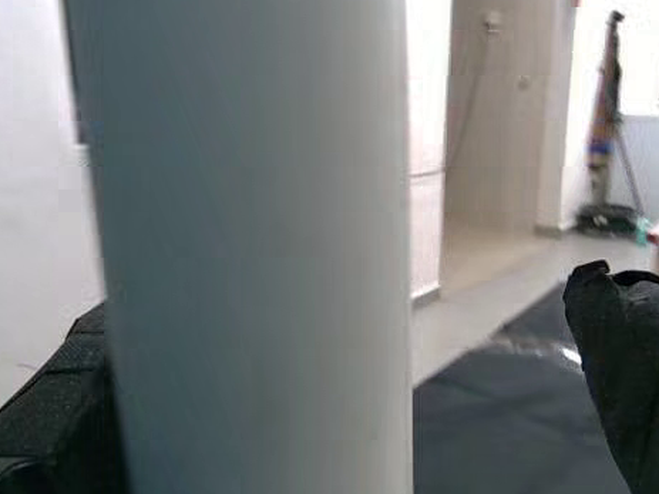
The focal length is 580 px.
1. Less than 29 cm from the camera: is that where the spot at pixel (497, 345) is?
no
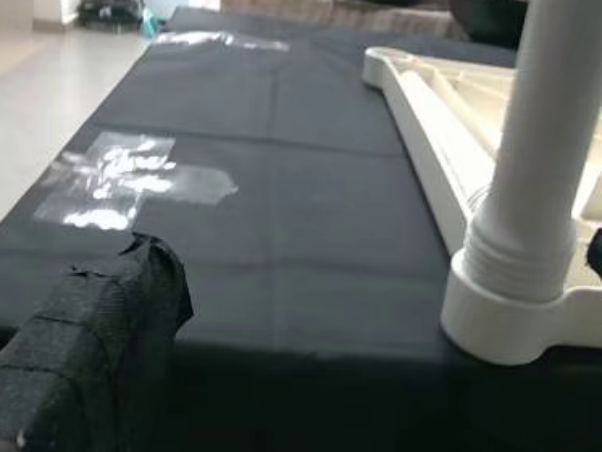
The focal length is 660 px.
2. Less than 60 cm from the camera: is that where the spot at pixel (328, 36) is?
no
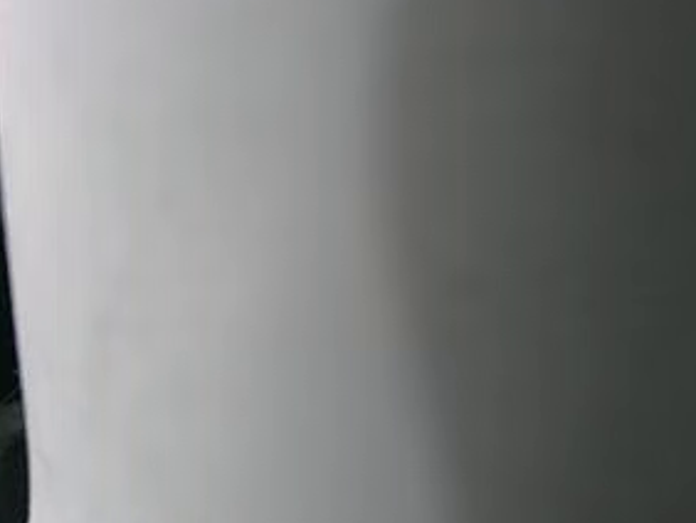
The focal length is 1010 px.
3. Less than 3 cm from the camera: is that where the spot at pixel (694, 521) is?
no
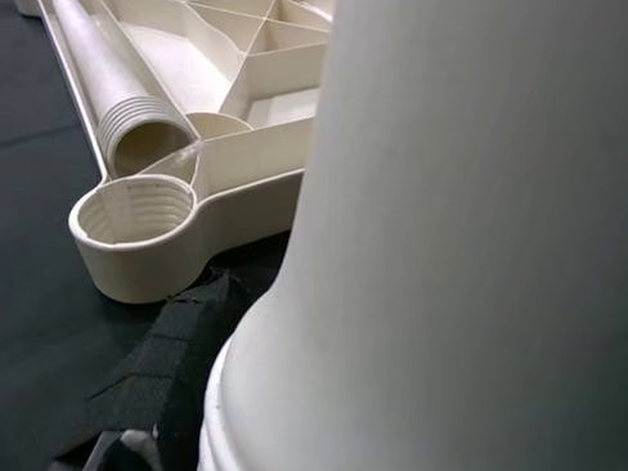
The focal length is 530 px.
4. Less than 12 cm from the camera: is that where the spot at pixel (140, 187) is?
no
